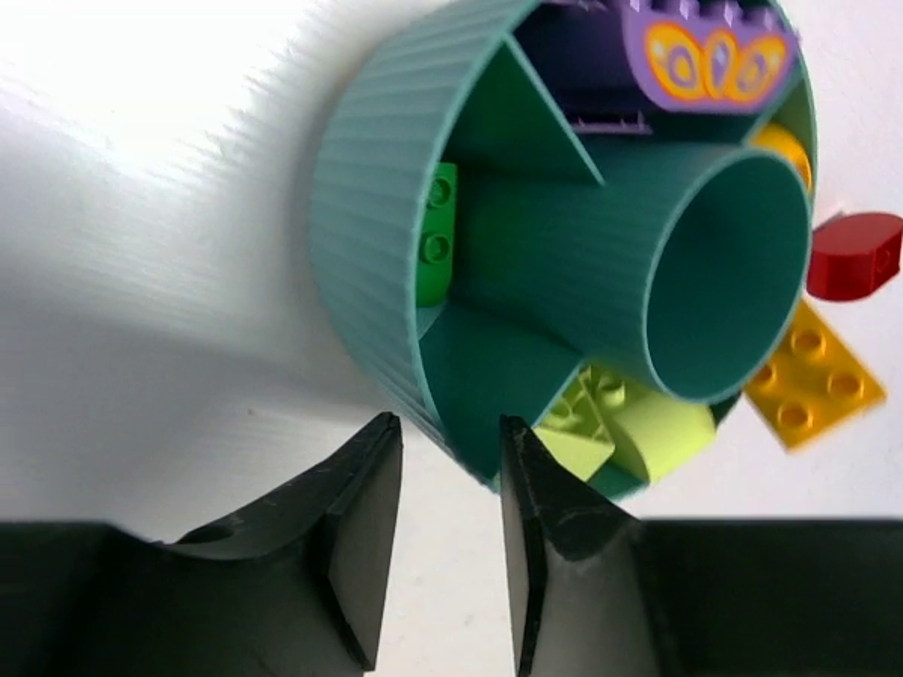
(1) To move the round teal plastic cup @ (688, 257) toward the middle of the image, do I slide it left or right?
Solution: Left
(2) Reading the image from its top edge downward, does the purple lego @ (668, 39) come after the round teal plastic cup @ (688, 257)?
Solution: No
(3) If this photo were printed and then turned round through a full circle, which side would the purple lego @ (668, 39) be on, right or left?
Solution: Right
